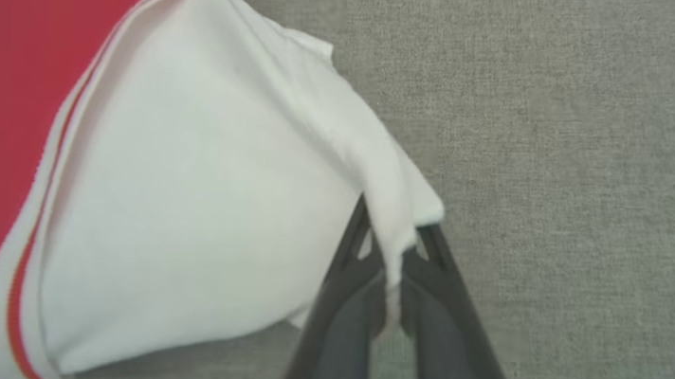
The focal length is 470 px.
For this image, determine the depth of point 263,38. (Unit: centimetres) 15.0 cm
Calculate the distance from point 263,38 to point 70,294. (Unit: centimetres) 10.0 cm
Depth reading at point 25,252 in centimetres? 15.8 cm
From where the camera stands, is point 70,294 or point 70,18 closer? point 70,294
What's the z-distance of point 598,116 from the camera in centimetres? 16.6 cm
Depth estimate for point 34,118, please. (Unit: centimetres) 18.8 cm
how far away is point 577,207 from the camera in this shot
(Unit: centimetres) 15.7 cm
